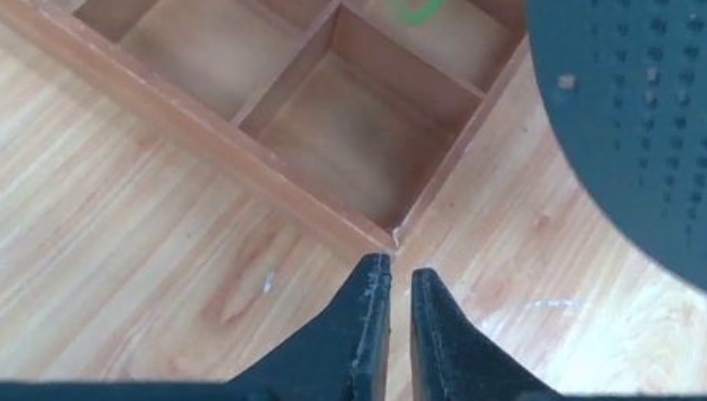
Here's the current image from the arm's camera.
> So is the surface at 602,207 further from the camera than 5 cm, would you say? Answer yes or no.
yes
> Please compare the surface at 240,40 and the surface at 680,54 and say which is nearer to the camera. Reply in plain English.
The surface at 680,54 is the nearer one.
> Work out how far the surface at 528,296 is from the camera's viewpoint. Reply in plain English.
Its depth is about 34.0 cm.
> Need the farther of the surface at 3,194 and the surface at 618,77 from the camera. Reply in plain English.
I'd go with the surface at 3,194.
